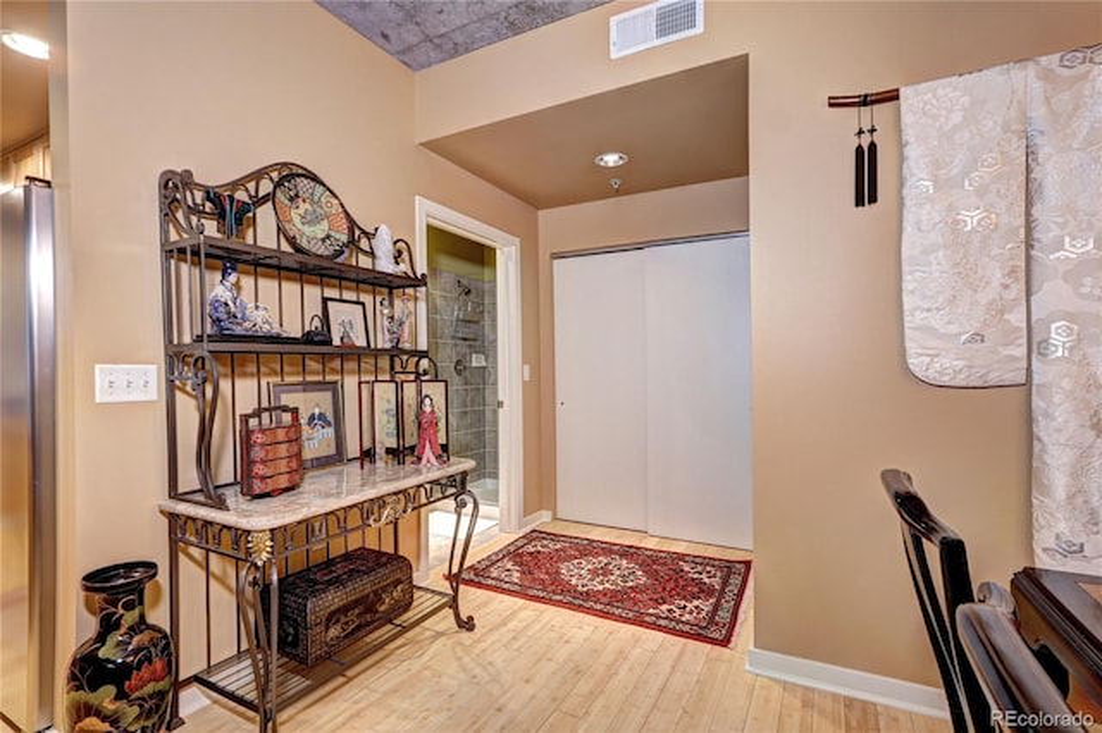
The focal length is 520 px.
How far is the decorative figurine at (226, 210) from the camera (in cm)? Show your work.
Endpoints: (206, 190), (240, 236)
Physical size ≈ 19.8 cm
Size in pixels = sqrt((240 - 206)^2 + (236 - 190)^2) = 57 px
Depth = focal length * physical size / size in pixels = 520 * 19.8 / 57 = 180.6 cm
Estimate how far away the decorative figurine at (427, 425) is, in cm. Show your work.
Endpoints: (424, 394), (433, 466)
Physical size ≈ 30.9 cm
Size in pixels = sqrt((433 - 424)^2 + (466 - 394)^2) = 73 px
Depth = focal length * physical size / size in pixels = 520 * 30.9 / 73 = 220.1 cm
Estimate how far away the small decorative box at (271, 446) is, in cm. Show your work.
Endpoints: (270, 405), (270, 496)
Physical size ≈ 28.9 cm
Size in pixels = 496 - 405 = 91 px
Depth = focal length * physical size / size in pixels = 520 * 28.9 / 91 = 165.1 cm
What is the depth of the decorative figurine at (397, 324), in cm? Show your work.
Endpoints: (396, 298), (399, 347)
Physical size ≈ 23.1 cm
Size in pixels = sqrt((399 - 396)^2 + (347 - 298)^2) = 49 px
Depth = focal length * physical size / size in pixels = 520 * 23.1 / 49 = 245.1 cm
